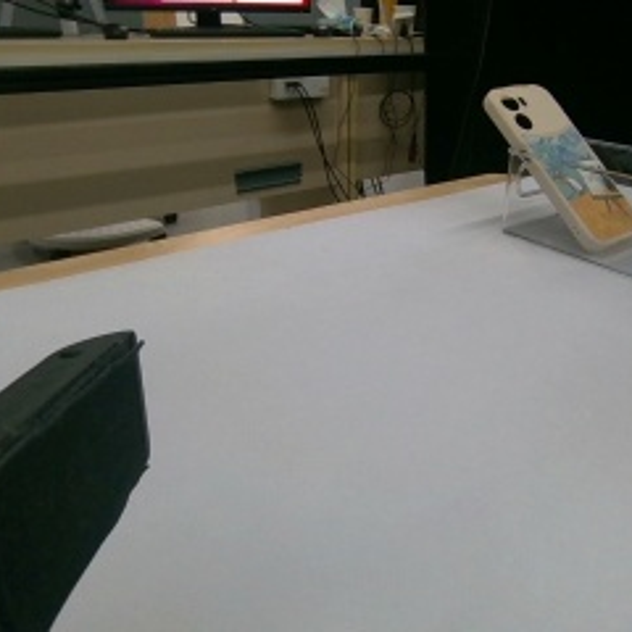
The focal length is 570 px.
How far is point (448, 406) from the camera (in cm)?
28.0
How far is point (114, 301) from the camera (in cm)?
38.3
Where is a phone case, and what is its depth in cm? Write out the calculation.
Pixel: (599, 211)
Endpoints: (508, 87), (620, 244)
Apparent span = √((620 − 508)² + (244 − 87)²) = 193 px
True span ≈ 16.9 cm
Depth = focal length × true span / apparent span = 570 × 16.9 / 193 = 49.9 cm
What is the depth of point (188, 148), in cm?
148.3
